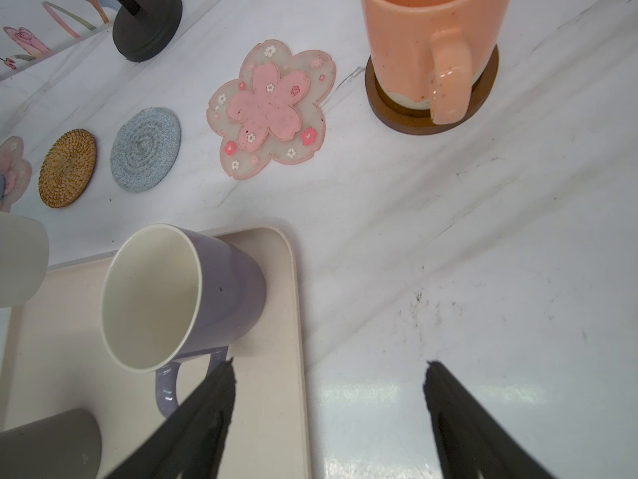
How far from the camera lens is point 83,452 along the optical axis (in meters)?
0.264

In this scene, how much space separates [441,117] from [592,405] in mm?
189

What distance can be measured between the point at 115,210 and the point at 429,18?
377 millimetres

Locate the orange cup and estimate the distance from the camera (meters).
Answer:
[423,50], 0.151 meters

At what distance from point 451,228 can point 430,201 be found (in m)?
0.026

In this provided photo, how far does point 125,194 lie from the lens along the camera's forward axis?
0.336m

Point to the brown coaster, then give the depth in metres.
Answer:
(411, 122), 0.220 metres

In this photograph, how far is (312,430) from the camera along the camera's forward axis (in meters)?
0.217

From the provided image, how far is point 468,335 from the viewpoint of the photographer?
191 millimetres

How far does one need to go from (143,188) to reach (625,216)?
17.31 inches

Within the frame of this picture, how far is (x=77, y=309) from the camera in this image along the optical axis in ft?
1.064

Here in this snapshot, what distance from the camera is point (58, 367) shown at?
1.043 ft

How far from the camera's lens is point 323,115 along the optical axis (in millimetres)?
261

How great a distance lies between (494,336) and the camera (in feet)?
0.610

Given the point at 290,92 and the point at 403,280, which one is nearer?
the point at 403,280

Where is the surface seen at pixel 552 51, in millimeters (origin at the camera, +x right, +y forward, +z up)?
(187, 201, 141)

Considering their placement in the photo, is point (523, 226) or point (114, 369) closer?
point (523, 226)

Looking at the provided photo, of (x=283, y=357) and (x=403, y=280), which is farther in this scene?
(x=283, y=357)

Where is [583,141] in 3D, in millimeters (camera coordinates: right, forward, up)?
(192, 185, 67)
